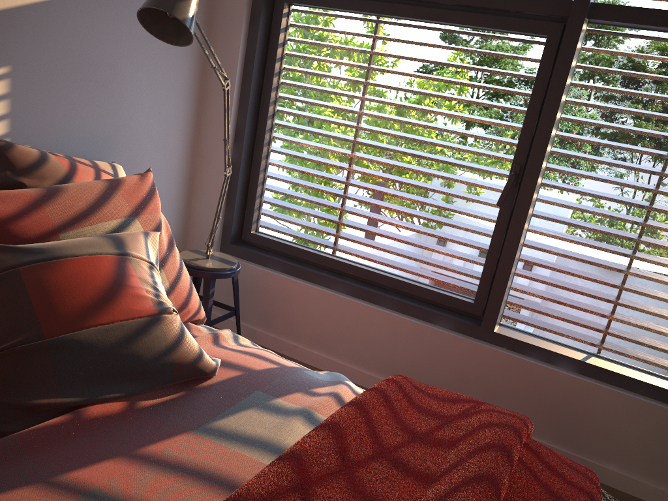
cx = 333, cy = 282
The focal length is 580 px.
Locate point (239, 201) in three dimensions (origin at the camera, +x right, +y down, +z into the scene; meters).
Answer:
(-0.51, -0.44, 3.13)

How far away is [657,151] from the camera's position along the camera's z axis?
2296 mm

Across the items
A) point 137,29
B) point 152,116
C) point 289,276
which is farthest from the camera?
point 289,276

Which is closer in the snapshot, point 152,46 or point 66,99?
point 66,99

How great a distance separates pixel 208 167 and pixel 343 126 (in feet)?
2.50

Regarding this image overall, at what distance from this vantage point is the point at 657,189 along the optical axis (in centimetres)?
232

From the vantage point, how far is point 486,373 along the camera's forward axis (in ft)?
8.56

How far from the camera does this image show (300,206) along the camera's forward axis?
3.07 metres

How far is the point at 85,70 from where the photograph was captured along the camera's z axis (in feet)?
7.66

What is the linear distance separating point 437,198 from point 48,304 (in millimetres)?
1837

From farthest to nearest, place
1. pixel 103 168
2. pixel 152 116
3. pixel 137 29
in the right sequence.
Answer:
pixel 152 116, pixel 137 29, pixel 103 168

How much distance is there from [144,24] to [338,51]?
3.58ft

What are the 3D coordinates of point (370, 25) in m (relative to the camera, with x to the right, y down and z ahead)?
(0.17, -1.21, 2.72)

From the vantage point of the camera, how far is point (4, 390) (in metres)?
1.28

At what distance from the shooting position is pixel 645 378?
7.90 ft

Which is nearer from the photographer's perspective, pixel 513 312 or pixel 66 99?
pixel 66 99

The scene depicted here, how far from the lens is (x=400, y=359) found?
279 centimetres

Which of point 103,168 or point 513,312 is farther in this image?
point 513,312

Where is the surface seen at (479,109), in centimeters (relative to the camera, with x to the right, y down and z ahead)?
(65, -77, 257)

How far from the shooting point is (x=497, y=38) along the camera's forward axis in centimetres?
248

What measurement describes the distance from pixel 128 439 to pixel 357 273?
1.78 m

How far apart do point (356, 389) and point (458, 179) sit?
1300 millimetres

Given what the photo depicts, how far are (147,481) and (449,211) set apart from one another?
1952 mm
